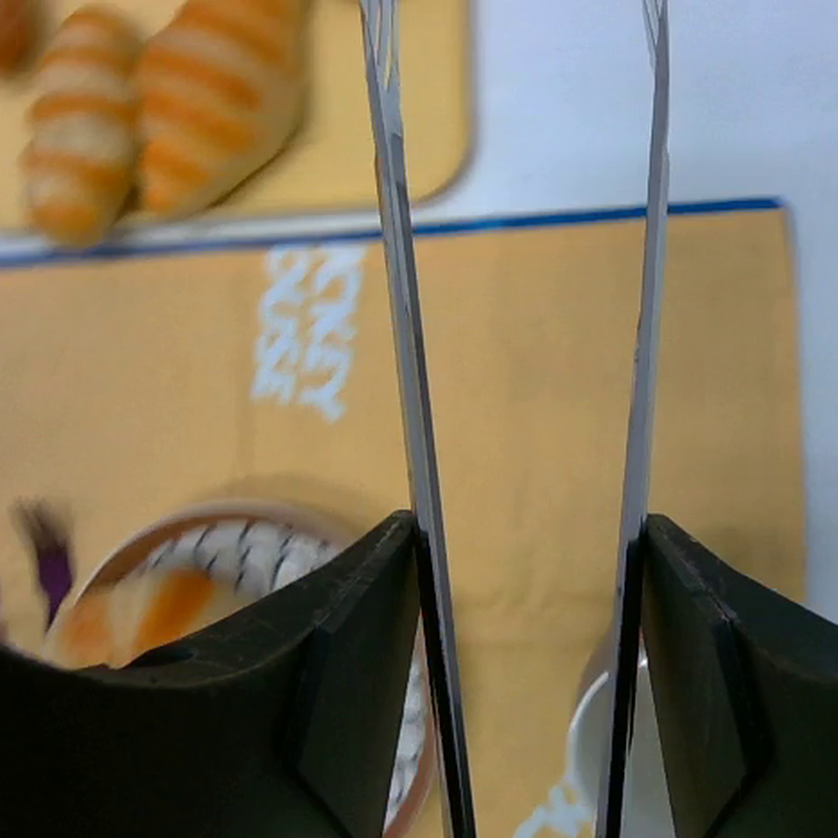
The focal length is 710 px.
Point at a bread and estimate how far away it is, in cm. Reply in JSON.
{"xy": [219, 70], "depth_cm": 33.4}
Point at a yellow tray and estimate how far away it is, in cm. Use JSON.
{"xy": [323, 171], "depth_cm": 37.7}
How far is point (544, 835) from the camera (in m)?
0.367
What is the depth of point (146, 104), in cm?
34.6
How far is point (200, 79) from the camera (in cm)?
33.4
